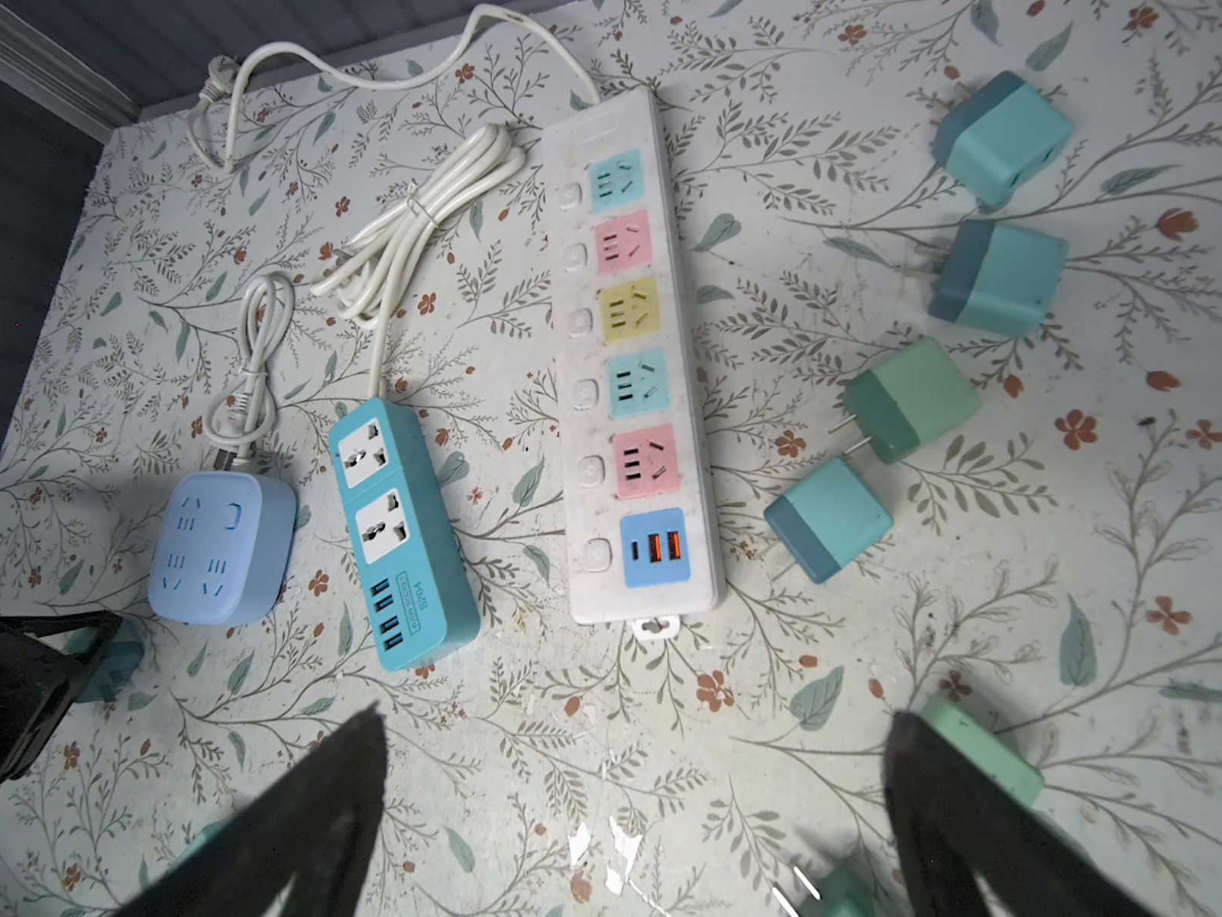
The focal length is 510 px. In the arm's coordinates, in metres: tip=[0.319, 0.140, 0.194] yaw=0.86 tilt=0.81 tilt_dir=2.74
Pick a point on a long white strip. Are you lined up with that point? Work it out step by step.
Long white strip: at (635, 358)
Spot straight below the gripper: (744, 657)
Offset right in the picture ≈ -0.046 m
Offset up in the picture ≈ 0.147 m
Picture right, in the arm's axes = (cos(yaw), sin(yaw)) = (cos(0.86), sin(0.86)) = (0.652, 0.758)
Picture up, in the arm's axes = (-sin(yaw), cos(yaw)) = (-0.758, 0.652)
Move = offset right * picture right + offset up * picture up = -0.046 * (0.652, 0.758) + 0.147 * (-0.758, 0.652) = (-0.141, 0.061) m
Goal = tip + move = (0.319, 0.140) + (-0.141, 0.061) = (0.178, 0.201) m
Length of the move = sqrt((-0.141)^2 + 0.061^2) = 0.154 m
Lined up (within 0.02 m)? 0.154 >= 0.02, so no
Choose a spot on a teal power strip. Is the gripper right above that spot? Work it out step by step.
Teal power strip: at (402, 532)
Spot straight below the gripper: (744, 657)
Offset right in the picture ≈ -0.197 m
Offset up in the picture ≈ 0.066 m
Picture right, in the arm's axes = (cos(yaw), sin(yaw)) = (cos(0.86), sin(0.86)) = (0.652, 0.758)
Picture up, in the arm's axes = (-sin(yaw), cos(yaw)) = (-0.758, 0.652)
Move = offset right * picture right + offset up * picture up = -0.197 * (0.652, 0.758) + 0.066 * (-0.758, 0.652) = (-0.178, -0.106) m
Goal = tip + move = (0.319, 0.140) + (-0.178, -0.106) = (0.141, 0.034) m
Length of the move = sqrt((-0.178)^2 + (-0.106)^2) = 0.207 m
Lined up (within 0.02 m)? 0.207 >= 0.02, so no
